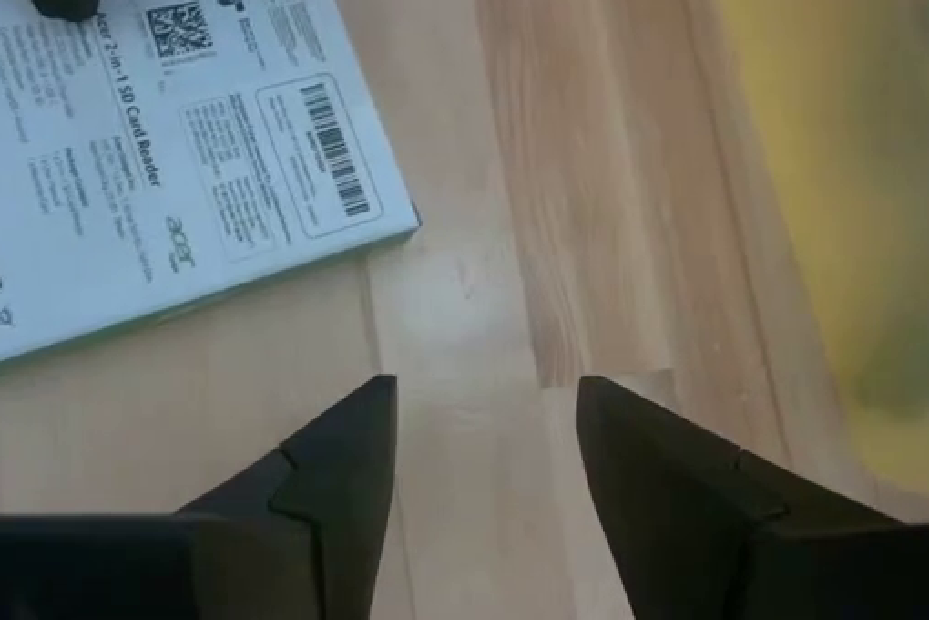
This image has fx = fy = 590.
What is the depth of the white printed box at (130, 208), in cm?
14.6
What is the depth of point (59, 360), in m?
0.14
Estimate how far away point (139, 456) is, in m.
0.14
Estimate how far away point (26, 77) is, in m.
0.14
